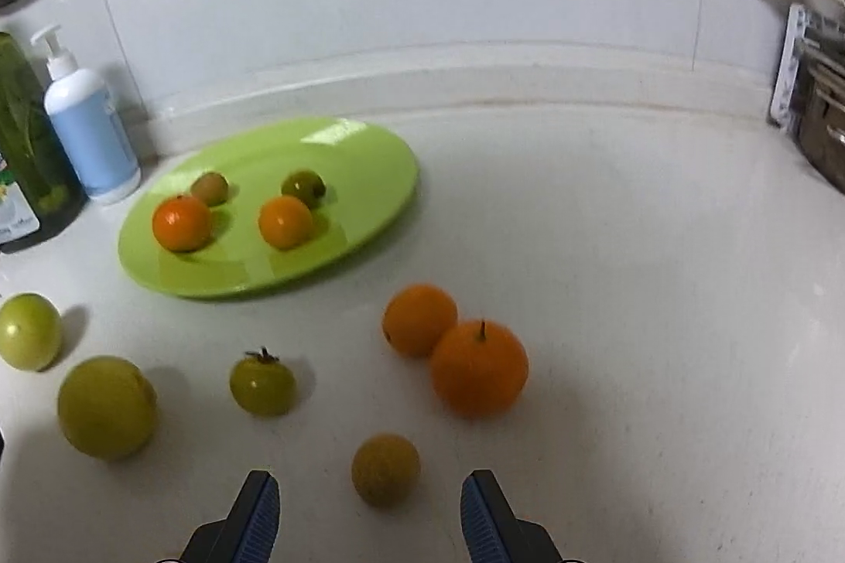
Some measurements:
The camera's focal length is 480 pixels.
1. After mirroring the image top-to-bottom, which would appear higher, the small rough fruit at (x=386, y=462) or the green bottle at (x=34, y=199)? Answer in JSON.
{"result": "the small rough fruit"}
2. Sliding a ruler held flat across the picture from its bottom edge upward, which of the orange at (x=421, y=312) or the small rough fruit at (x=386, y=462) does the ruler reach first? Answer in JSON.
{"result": "the small rough fruit"}
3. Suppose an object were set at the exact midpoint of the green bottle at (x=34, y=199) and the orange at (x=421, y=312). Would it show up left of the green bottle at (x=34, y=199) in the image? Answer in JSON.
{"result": "no"}
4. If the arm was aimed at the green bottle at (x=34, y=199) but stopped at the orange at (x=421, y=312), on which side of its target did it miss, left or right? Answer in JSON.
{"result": "right"}
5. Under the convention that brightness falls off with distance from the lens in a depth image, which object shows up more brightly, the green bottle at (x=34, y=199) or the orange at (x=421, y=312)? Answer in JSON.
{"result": "the orange"}
